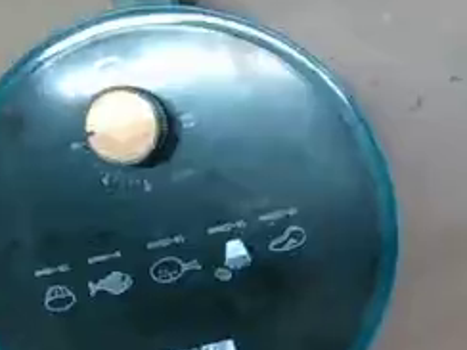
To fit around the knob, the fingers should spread 3.3 cm.
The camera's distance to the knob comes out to 31.4 cm.
